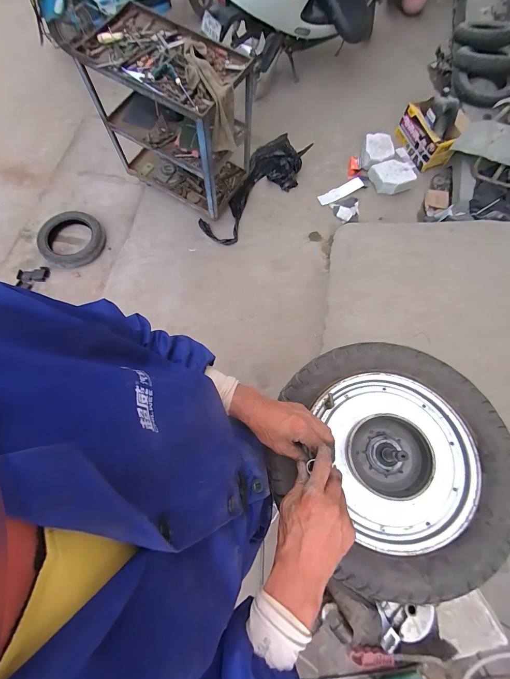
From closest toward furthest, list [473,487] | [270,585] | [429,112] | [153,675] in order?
[153,675]
[270,585]
[473,487]
[429,112]

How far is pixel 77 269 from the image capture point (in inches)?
67.17

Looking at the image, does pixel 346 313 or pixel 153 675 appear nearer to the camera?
pixel 153 675

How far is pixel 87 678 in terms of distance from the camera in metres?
0.16

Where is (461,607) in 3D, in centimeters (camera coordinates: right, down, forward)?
(75.0, 97.2, 109.2)

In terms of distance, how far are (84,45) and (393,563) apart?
1.89 m

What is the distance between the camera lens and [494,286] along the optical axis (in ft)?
4.53

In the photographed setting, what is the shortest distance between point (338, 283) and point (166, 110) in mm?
1238

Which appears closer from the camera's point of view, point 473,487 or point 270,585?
point 270,585

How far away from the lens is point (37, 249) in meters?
1.73

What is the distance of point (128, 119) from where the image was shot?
4.729ft

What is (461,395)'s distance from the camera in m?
0.48

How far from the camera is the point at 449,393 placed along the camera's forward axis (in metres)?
0.49

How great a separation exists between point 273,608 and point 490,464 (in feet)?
1.23

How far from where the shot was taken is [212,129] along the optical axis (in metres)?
1.23

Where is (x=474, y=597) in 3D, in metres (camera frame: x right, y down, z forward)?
(0.791, 0.929, 1.084)

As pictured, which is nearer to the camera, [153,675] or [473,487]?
[153,675]

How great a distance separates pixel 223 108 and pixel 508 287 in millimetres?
1508

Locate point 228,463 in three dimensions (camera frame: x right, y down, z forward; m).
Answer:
(-0.033, 0.152, 0.362)

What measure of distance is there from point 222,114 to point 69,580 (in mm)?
1417

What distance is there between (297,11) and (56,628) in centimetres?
258.0

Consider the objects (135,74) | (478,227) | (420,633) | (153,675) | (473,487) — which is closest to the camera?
(153,675)

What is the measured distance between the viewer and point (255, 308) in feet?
5.49
